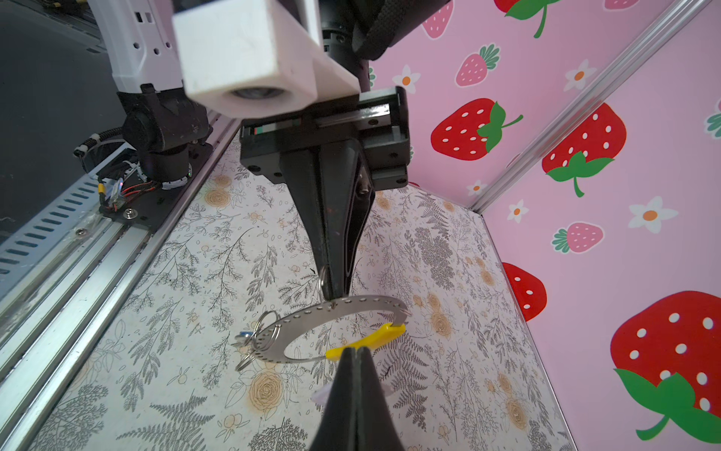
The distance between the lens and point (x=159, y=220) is 0.364 meters.
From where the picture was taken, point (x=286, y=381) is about 0.317 meters away.
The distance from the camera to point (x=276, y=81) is 0.071 meters.
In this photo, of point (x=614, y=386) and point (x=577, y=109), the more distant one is point (x=577, y=109).
